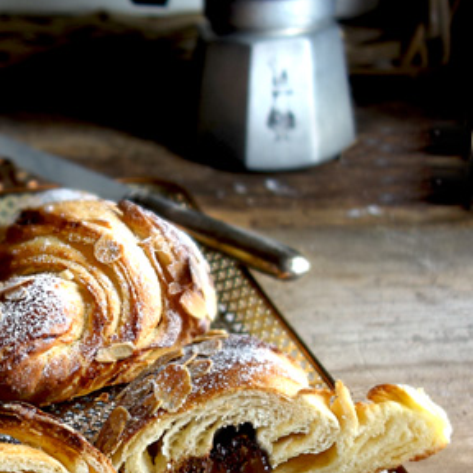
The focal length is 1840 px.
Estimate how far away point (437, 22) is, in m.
1.145
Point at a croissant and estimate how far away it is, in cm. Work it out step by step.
Pixel: (258, 427)
Edge pixels: (101, 431), (449, 427)
Size in pixels = √((449 - 101)² + (431 - 427)²) = 348 px
True size ≈ 12.5 cm
Depth = focal length × true size / size in pixels = 1840 × 12.5 / 348 = 66.1 cm
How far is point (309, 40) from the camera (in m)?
1.009
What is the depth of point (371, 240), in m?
0.931
